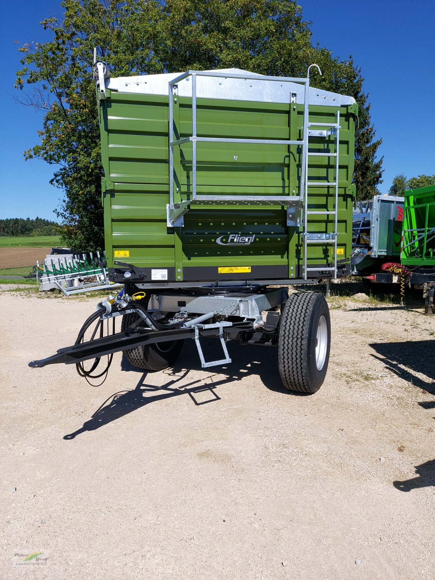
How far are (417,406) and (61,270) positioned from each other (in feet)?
41.1

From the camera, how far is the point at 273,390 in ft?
16.1

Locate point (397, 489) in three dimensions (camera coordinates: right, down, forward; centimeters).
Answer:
(125, 139, 304)

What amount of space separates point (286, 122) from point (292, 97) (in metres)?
0.27

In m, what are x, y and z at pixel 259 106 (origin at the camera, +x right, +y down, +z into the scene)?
(0.44, -1.90, 4.51)

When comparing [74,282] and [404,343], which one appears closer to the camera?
[404,343]

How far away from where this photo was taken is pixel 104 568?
234 centimetres

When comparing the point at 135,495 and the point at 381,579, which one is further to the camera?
the point at 135,495

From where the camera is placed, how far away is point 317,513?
2783 mm

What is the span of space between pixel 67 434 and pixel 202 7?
2009 cm

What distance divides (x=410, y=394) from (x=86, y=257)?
1516 cm

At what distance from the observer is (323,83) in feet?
63.6

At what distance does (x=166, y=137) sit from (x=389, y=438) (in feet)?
11.5

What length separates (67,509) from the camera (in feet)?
9.32

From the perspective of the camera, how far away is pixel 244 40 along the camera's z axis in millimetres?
18906

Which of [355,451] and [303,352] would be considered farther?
[303,352]

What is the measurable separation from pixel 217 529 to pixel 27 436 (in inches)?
84.1

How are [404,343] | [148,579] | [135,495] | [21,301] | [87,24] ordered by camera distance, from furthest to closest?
1. [87,24]
2. [21,301]
3. [404,343]
4. [135,495]
5. [148,579]

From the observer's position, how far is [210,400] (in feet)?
15.3

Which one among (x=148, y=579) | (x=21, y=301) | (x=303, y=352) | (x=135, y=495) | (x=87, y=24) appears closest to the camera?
(x=148, y=579)

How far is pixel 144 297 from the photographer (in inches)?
201

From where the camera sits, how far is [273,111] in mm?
4559

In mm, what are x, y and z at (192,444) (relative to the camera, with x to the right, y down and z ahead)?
(-209, 1304, 3674)
